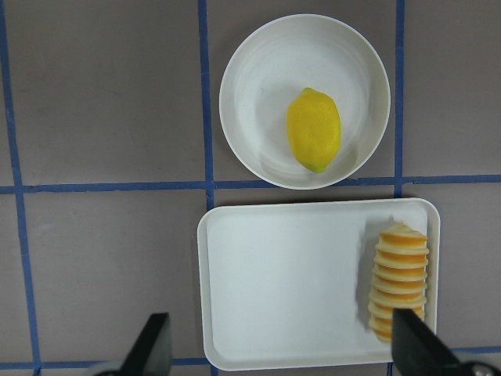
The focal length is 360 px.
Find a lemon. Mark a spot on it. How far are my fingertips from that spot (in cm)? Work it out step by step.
Where the fingertips would meet: at (278, 319), depth ≈ 16.0 cm
Lemon: at (313, 128), depth ≈ 38.8 cm
Ahead = object depth − fingertip depth = 38.8 − 16.0 = 22.8 cm
Right of the fingertips ≈ 5.4 cm
Down from the fingertips ≈ -12.1 cm
Straight-line distance = √(ahead² + right² + down²) = √(22.8² + 5.4² + (-12.1)²) = 26.4 cm
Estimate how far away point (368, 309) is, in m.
0.481
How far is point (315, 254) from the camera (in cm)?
47.0
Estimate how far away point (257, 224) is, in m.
0.463
